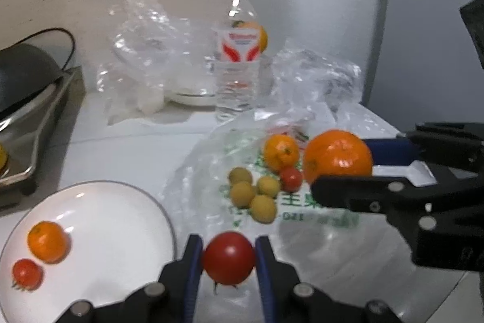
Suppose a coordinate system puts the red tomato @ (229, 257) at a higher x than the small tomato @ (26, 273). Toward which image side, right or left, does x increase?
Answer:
right
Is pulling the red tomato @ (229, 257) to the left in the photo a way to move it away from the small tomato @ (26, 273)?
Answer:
no
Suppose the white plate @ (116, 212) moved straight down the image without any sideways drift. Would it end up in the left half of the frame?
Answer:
yes
